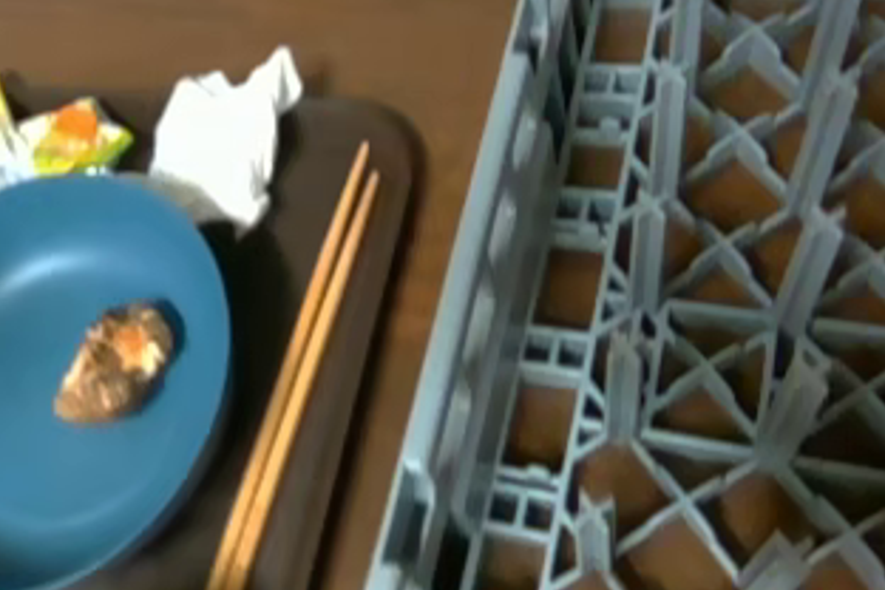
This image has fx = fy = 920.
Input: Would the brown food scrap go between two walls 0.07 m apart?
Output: Yep.
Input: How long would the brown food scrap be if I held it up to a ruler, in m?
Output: My estimate is 0.059 m.
